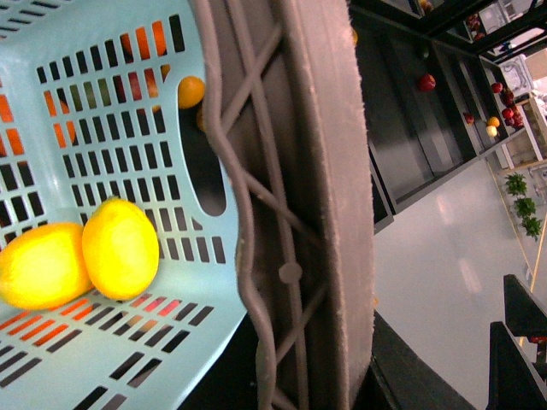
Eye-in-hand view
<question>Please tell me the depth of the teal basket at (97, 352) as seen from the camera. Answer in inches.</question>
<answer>9.3 inches.</answer>
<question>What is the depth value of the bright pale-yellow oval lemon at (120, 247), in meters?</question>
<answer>0.263 meters.</answer>
